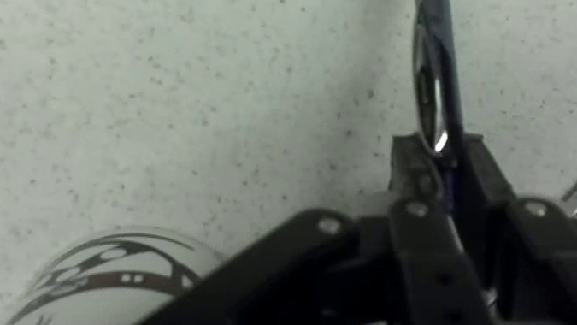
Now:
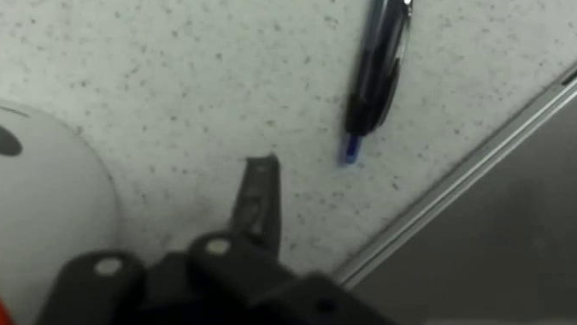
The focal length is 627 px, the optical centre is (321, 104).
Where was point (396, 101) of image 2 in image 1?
hidden
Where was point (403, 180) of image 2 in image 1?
hidden
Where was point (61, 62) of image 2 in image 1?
[149, 219]
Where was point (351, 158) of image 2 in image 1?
hidden
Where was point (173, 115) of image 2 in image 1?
hidden
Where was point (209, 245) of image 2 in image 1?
on the gripper
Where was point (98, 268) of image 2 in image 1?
on the gripper
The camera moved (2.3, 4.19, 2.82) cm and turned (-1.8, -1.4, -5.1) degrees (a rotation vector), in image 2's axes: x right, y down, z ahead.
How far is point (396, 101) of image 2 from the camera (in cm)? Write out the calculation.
Match in image 1: hidden, so can't triangulate
Depth by eye ≈ 21.5 cm
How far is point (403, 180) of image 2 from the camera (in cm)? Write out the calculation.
Match in image 1: hidden, so can't triangulate
Depth by eye ≈ 22.1 cm
